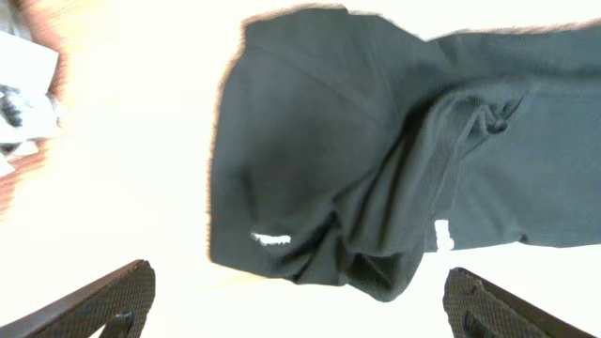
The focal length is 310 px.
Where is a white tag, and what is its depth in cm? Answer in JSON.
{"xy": [28, 60], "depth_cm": 24.8}
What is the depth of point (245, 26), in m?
0.243
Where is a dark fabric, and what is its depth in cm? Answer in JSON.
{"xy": [391, 131], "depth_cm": 24.2}
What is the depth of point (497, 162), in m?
0.236
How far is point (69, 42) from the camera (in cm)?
27.1
